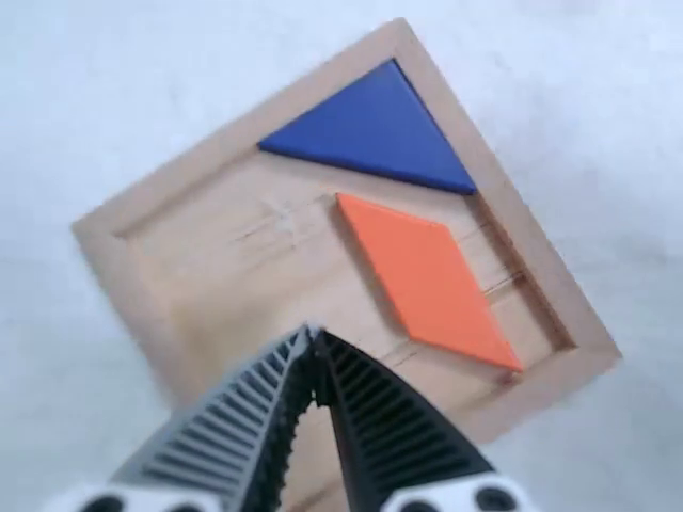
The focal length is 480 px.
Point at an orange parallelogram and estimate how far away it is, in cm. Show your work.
Location: (433, 282)
Edges: (391, 302), (466, 262)
Span in pixels = √((466 - 391)² + (302 - 262)²) = 85 px
Real span ≈ 2.6 cm
Depth = focal length · real span / span in pixels = 480 · 2.6 / 85 = 14.7 cm
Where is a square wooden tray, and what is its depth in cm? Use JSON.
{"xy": [118, 229], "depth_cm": 15.4}
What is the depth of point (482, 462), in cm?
8.3
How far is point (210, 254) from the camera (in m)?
0.15
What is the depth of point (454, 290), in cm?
14.7
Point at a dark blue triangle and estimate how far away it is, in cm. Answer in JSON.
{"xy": [374, 133], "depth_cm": 14.7}
